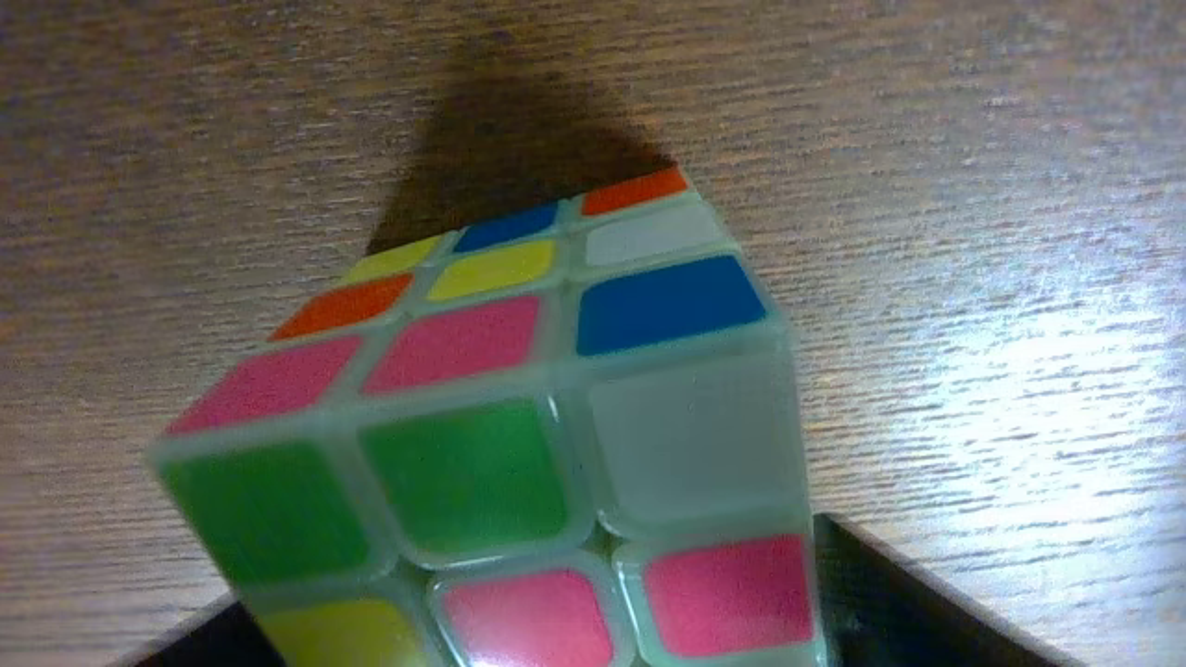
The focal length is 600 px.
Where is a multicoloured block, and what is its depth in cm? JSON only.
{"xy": [508, 414], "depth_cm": 4.8}
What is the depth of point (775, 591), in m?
0.057
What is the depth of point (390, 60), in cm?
8.9
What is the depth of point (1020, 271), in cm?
10.2
